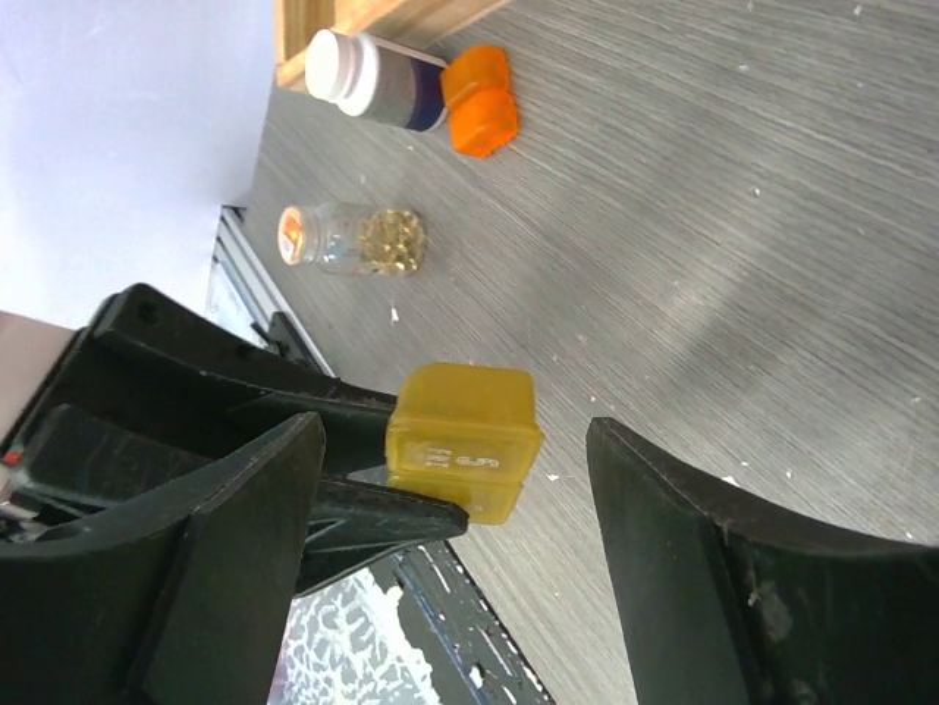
Q1. 10 cm wide hole, the orange pill box pass or not
(yes/no)
A1. Yes

Q2. what length is the orange pill box
[centimeters]
A2. 6.3 cm

Q3. How far would I have to move to get from the orange pill box seen at column 483, row 100 to the white-capped bottle seen at column 374, row 77 in a straight line? [centimeters]
A3. 6.9 cm

